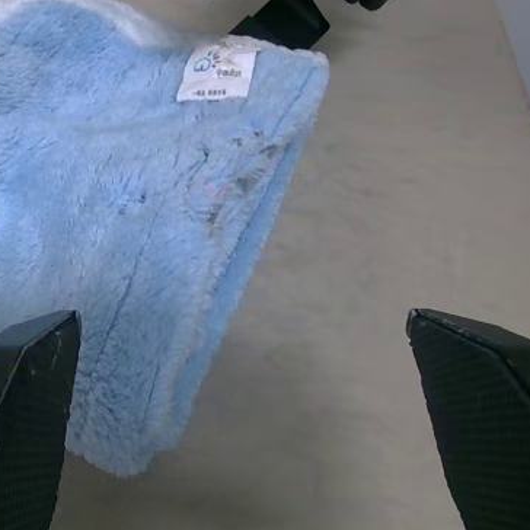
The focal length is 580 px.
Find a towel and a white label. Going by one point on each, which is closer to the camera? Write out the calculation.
Towel: pixel (26, 173), depth ≈ 16.0 cm
White label: pixel (217, 72), depth ≈ 18.6 cm
Compare the depths: 16.0 < 18.6
Answer: towel
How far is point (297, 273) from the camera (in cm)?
17.8
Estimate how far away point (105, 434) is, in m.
0.119
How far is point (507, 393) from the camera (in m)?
0.073
